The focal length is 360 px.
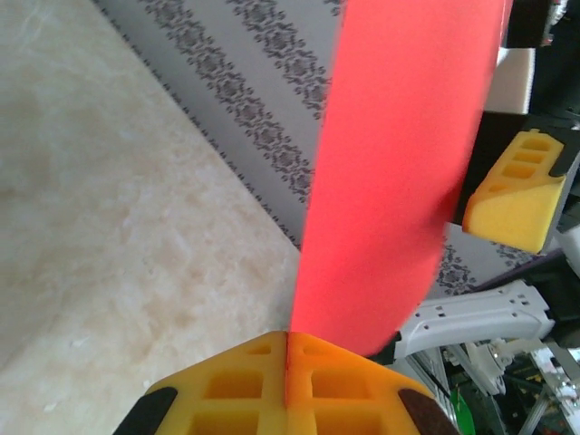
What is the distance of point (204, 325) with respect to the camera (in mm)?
425

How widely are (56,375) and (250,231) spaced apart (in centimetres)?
37.6

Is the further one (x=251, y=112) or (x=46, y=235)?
(x=251, y=112)

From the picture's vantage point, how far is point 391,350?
44.2 cm

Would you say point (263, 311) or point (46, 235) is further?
point (263, 311)

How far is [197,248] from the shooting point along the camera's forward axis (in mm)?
487

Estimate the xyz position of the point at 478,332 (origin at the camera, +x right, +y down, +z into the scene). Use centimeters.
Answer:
(24.2, 13.9, 44.0)

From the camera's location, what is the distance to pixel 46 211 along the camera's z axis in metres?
0.34

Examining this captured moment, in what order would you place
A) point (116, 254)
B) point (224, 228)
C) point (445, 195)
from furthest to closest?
point (224, 228) → point (116, 254) → point (445, 195)

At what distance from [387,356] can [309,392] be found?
0.42m

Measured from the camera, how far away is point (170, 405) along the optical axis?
0.194 feet

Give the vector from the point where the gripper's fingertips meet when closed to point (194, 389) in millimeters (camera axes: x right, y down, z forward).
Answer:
(-17, -4, -30)

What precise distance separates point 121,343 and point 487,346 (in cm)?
135.1

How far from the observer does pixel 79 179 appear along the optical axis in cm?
39.5

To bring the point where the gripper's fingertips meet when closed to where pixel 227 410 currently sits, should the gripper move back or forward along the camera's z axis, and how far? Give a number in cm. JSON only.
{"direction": "back", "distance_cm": 3.5}

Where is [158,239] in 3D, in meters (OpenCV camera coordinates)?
(-0.156, 0.024, 0.440)

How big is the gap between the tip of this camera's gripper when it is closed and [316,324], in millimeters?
45

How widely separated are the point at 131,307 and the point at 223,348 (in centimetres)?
12.4

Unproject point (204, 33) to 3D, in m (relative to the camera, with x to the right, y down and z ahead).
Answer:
(-0.152, -0.356, 0.675)

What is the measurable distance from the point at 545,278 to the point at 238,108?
1.924 ft

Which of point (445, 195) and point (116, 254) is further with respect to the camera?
point (116, 254)

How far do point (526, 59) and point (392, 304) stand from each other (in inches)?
6.02

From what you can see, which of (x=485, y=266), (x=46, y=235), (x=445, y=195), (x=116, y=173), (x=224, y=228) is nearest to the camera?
(x=445, y=195)

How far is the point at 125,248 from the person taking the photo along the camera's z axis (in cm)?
39.4

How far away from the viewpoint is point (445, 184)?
16.2 centimetres

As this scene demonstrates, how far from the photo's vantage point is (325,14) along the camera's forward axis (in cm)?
61.8

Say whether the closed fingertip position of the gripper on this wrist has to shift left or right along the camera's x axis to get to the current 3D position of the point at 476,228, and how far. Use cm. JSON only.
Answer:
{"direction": "right", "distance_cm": 7.8}
